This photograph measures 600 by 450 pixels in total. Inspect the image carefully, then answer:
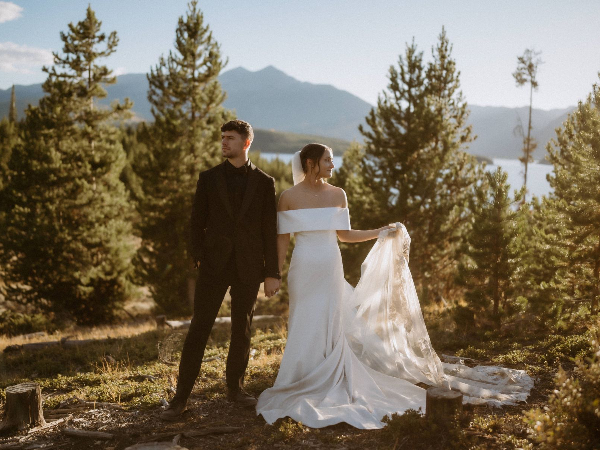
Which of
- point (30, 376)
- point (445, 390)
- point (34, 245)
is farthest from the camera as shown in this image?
point (34, 245)

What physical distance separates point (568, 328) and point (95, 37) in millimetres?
20696

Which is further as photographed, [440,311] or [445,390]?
[440,311]

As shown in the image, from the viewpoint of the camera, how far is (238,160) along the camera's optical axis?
171 inches

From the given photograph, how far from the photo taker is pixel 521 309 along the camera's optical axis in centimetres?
758

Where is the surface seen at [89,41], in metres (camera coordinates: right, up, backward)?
(-9.24, 8.07, -19.37)

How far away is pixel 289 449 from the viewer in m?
3.63

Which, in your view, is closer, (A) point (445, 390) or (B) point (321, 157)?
(A) point (445, 390)

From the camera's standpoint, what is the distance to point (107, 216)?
1966 cm

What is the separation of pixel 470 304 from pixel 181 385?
5.51 metres

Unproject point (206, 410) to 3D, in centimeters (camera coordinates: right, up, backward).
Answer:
(-95, -188, -449)

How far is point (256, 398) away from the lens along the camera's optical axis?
15.9 feet

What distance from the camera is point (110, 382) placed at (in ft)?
18.5

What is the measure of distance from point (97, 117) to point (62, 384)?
1639cm

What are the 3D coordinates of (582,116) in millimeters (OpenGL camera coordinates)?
(5139, 1979, -8138)

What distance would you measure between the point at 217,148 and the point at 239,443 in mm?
18431

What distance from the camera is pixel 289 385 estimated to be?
4475 millimetres

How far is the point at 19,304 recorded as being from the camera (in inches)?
899

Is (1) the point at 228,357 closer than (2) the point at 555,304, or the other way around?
(1) the point at 228,357

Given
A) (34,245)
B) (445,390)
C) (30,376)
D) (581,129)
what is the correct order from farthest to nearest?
1. (34,245)
2. (581,129)
3. (30,376)
4. (445,390)

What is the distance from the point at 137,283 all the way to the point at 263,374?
16.4 meters

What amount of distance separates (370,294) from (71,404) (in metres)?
3.51

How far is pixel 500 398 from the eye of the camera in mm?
4397
